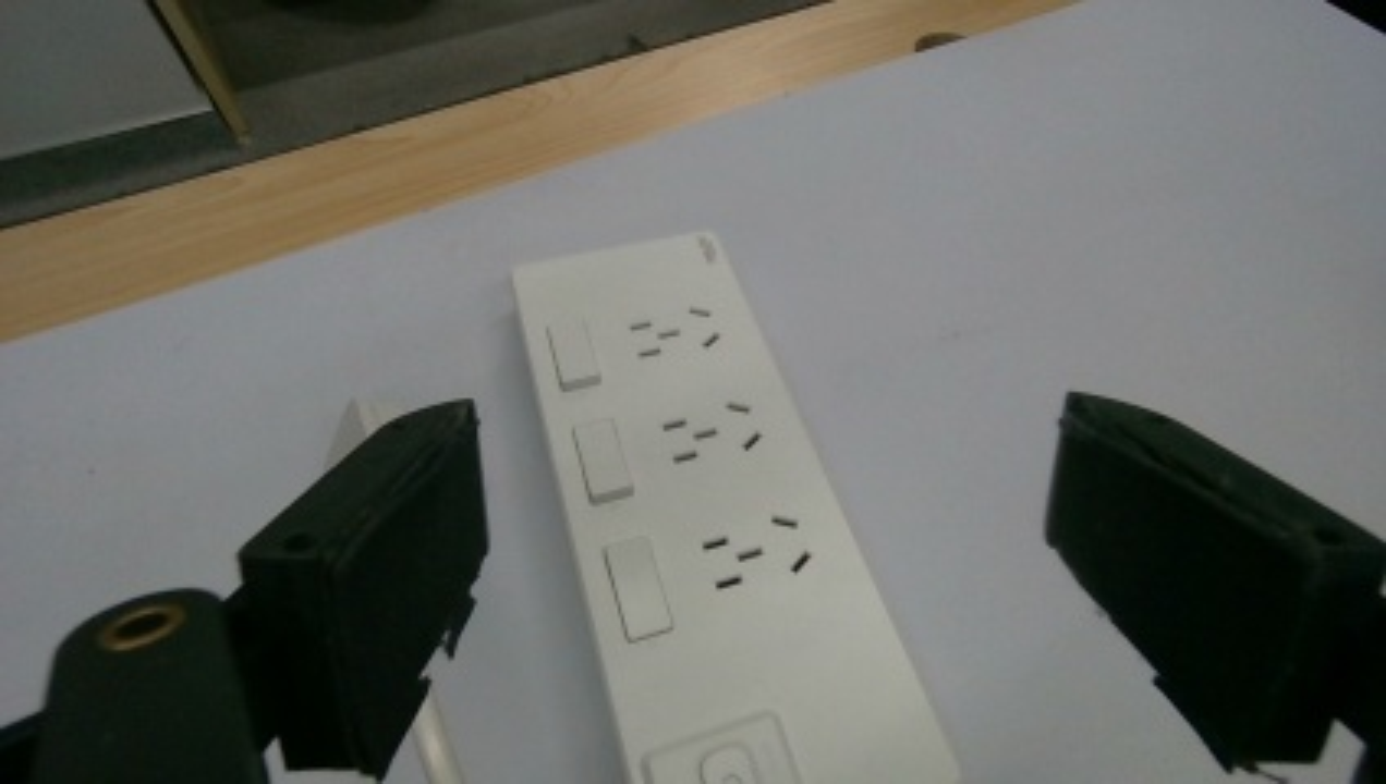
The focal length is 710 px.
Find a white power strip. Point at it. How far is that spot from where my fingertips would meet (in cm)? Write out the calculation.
Where the fingertips would meet: pixel (754, 439), depth ≈ 11.4 cm
White power strip: pixel (763, 684), depth ≈ 19.8 cm
Ahead = object depth − fingertip depth = 19.8 − 11.4 = 8.4 cm
Right of the fingertips ≈ 1.0 cm
Down from the fingertips ≈ 7.4 cm
Total distance = √(ahead² + right² + down²) = √(8.4² + 1.0² + 7.4²) = 11.2 cm
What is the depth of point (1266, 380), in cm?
29.8
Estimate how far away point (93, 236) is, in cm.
33.1
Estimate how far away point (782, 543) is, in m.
0.22
